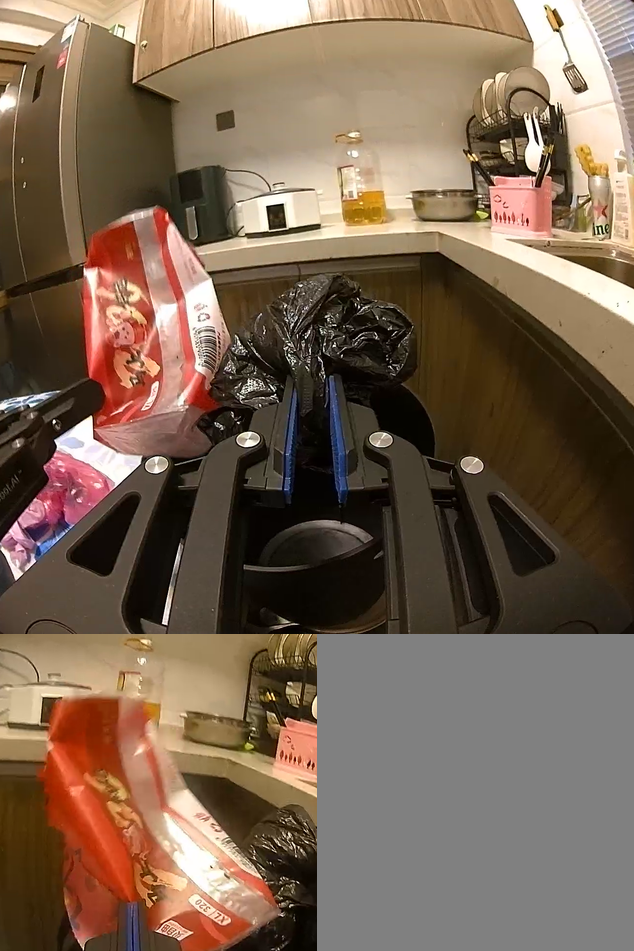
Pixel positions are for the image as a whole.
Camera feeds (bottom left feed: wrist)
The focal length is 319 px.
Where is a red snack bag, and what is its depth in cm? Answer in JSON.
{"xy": [130, 827], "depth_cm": 14.9}
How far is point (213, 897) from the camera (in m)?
0.138
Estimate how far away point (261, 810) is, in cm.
62.0
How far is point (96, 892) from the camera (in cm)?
13.8
